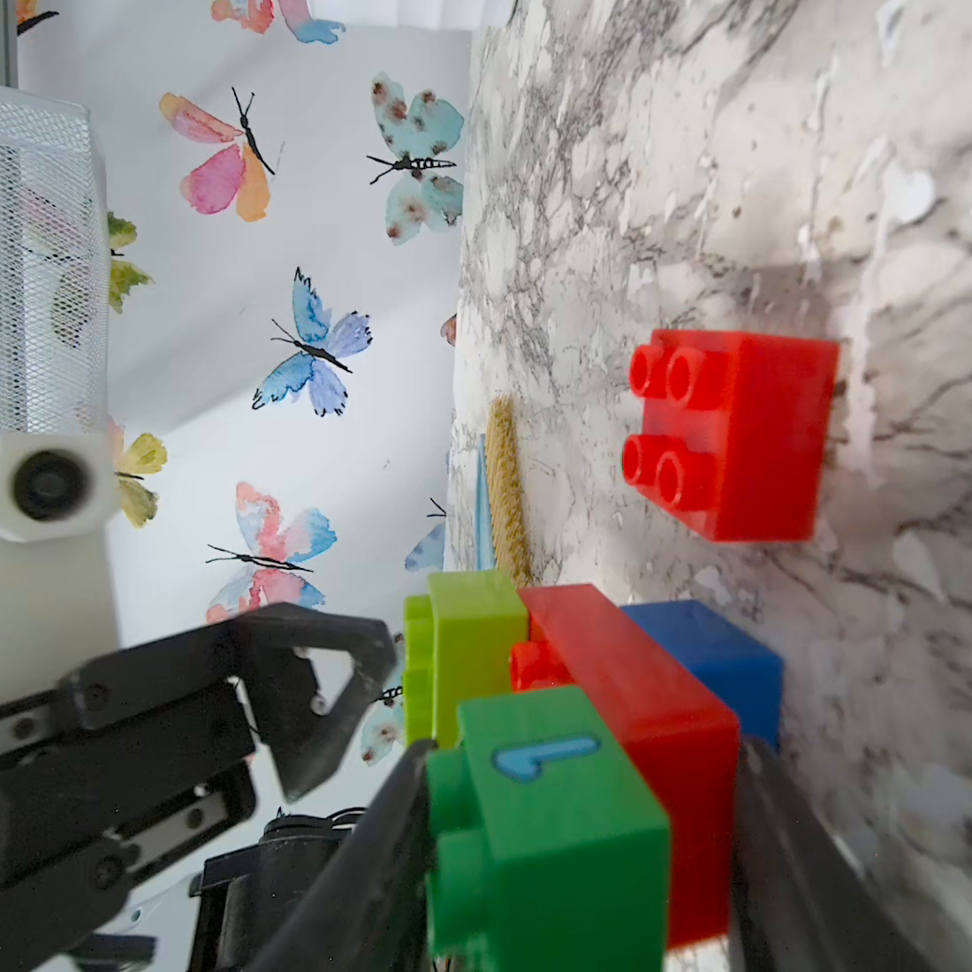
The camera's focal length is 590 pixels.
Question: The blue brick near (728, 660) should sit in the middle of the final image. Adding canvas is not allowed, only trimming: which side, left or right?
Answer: Left

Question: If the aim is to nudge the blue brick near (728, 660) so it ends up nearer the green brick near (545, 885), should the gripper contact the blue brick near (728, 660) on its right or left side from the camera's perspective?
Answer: Right

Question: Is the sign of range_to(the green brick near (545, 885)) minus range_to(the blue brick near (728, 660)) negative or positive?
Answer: Negative

